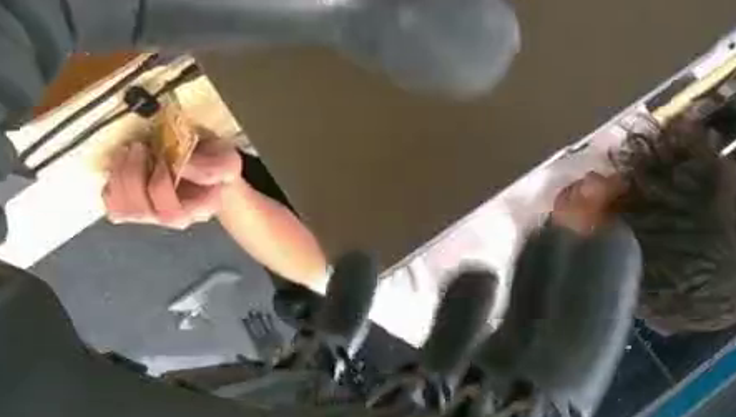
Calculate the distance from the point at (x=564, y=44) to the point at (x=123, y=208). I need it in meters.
It's about 0.409 m.
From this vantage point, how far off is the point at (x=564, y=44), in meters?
It's about 0.390 m away.
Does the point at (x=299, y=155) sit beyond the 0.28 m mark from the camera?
Yes.
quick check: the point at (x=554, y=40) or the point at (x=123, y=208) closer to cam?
That's the point at (x=554, y=40).
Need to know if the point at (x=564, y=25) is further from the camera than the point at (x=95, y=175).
No.
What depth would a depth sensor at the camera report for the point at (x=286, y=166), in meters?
The camera is 0.394 m from the point at (x=286, y=166).
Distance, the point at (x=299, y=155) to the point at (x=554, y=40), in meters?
Around 0.151 m.
